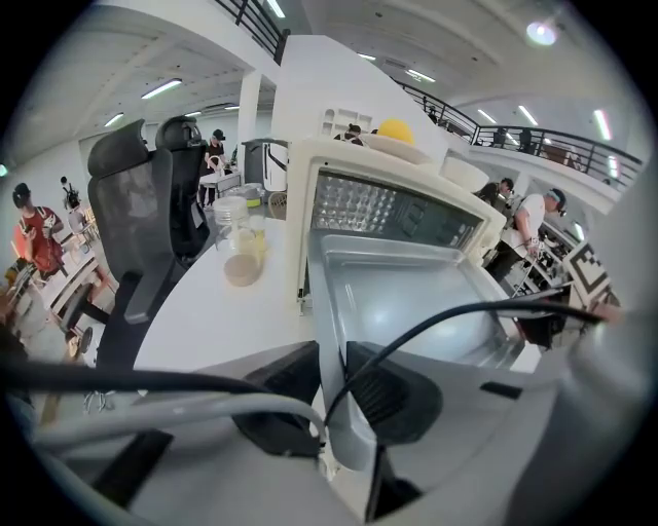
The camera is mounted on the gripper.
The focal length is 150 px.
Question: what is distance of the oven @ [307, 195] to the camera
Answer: approx. 15.3 cm

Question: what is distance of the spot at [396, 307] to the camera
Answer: approx. 15.2 cm

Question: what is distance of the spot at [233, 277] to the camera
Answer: approx. 27.5 cm

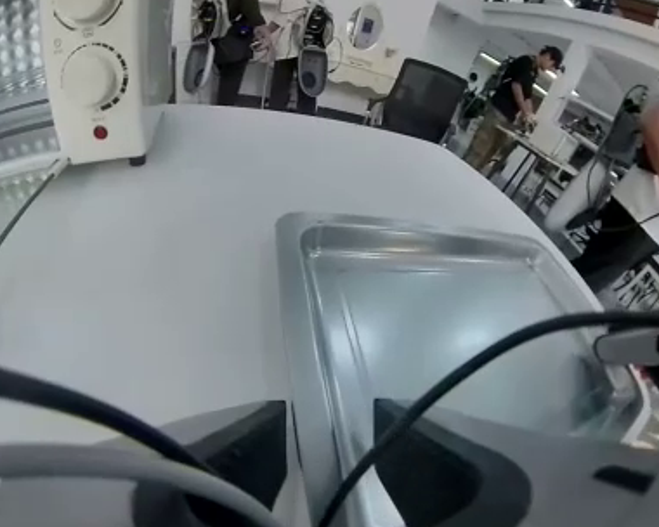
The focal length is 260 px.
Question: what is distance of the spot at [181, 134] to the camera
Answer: approx. 28.8 cm

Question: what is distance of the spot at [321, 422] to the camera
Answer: approx. 9.9 cm

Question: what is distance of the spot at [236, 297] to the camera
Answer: approx. 14.8 cm

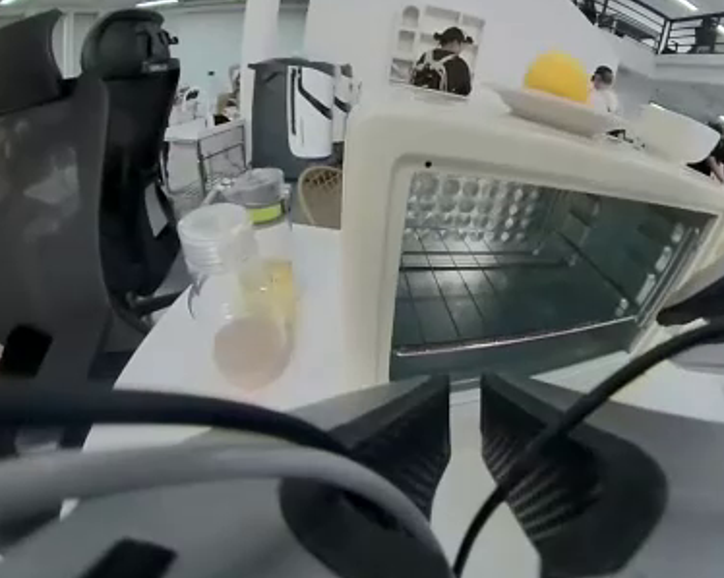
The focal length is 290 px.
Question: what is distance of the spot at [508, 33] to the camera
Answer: approx. 209.1 cm

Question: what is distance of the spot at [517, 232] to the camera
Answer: approx. 42.3 cm

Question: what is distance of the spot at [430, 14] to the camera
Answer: approx. 217.8 cm

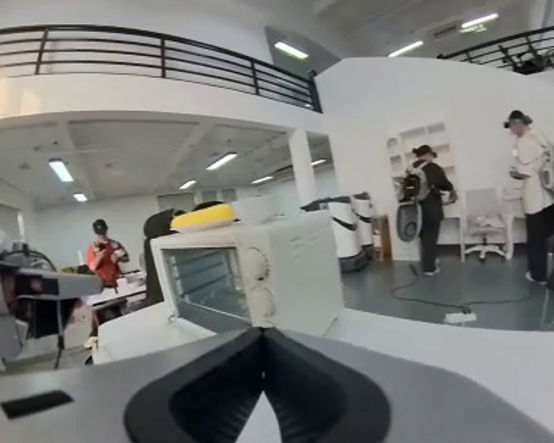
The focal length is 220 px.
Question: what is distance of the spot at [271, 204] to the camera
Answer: approx. 40.9 cm

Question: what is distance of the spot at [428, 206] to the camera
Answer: approx. 221.2 cm

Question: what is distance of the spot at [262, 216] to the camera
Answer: approx. 40.2 cm

